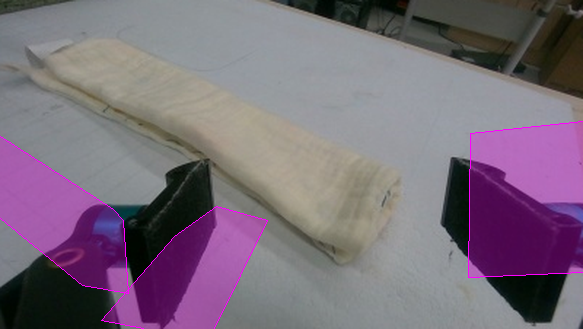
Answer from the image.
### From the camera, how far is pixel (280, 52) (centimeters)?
36.2 cm.

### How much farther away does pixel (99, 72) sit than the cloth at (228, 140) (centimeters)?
6.7 cm.

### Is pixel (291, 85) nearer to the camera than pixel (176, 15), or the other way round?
Pixel (291, 85).

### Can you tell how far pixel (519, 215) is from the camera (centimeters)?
7.1 cm.

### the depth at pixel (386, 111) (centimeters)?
29.4 cm.

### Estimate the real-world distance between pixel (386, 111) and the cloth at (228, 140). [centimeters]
16.2 cm.

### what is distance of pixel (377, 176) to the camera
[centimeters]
18.9 cm.

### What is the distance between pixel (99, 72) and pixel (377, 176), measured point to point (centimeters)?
24.3 cm.

